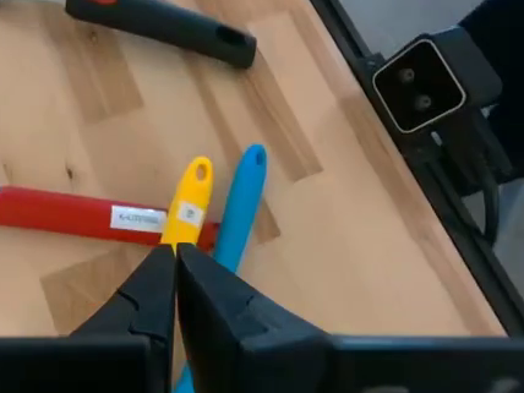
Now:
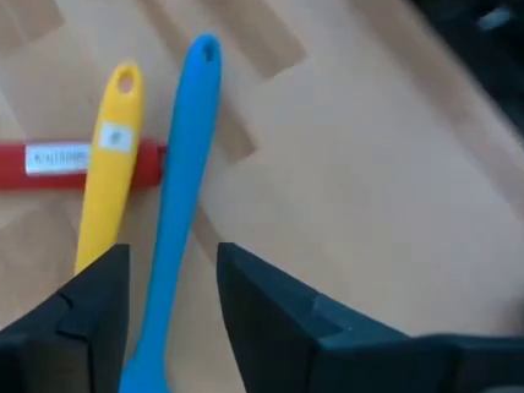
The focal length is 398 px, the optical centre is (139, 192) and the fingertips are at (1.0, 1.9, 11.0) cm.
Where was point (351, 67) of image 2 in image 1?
[353, 186]
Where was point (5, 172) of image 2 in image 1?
[92, 222]
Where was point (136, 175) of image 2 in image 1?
[198, 243]
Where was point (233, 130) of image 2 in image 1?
[265, 217]
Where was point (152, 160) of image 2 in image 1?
[209, 233]
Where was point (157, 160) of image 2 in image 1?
[212, 233]
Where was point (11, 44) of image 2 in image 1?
[97, 116]
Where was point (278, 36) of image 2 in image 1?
[304, 151]
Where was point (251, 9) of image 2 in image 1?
[287, 127]
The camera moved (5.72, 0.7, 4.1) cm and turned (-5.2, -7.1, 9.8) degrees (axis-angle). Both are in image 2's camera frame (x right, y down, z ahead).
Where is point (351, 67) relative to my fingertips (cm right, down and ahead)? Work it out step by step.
Match in image 1: (353, 186)
Lens distortion: small
Without the rotation = (353, 186) rotated by (5.2, 7.1, -9.8) degrees = (416, 104)
Shift in x = 416 - 351 = 65 px
Pixels from centre = 416 - 139 = 277 px
Depth = (focal length * move right - pixels from centre * move ahead) / shift = (398 * 5.72 - 277 * 4.1) / 65 = (2276.56 - 1135.7) / 65 = 1140.86 / 65 = 17.6 cm
Right of the camera = (x - centre x) * depth / focal length = (351 - 139) * 17.6 / 398 = 9.4 cm
Down from the camera = (y - centre y) * depth / focal length = (67 - 192) * 17.6 / 398 = -5.5 cm
Offset = (right, down, depth) - fingertips = (9.4, -5.5, 17.6) - (1.0, 1.9, 11.0) = (8.4, -7.4, 6.6) cm
If I closed now, would that point be between the fingertips? no
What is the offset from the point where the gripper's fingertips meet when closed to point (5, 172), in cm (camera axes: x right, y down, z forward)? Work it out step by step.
Match in image 1: (92, 222)
Lens distortion: small
Without the rotation = (92, 222) rotated by (5.2, 7.1, -9.8) degrees = (144, 189)
Shift in x = 144 - 5 = 139 px
Pixels from centre = 144 - 139 = 5 px
Depth = (focal length * move right - pixels from centre * move ahead) / shift = (398 * 5.72 - 5 * 4.1) / 139 = (2276.56 - 20.5) / 139 = 2256.06 / 139 = 16.2 cm
Right of the camera = (x - centre x) * depth / focal length = (5 - 139) * 16.2 / 398 = -5.5 cm
Down from the camera = (y - centre y) * depth / focal length = (172 - 192) * 16.2 / 398 = -0.8 cm
Offset = (right, down, depth) - fingertips = (-5.5, -0.8, 16.2) - (1.0, 1.9, 11.0) = (-6.5, -2.7, 5.2) cm
If I closed now, would that point be between the fingertips? no
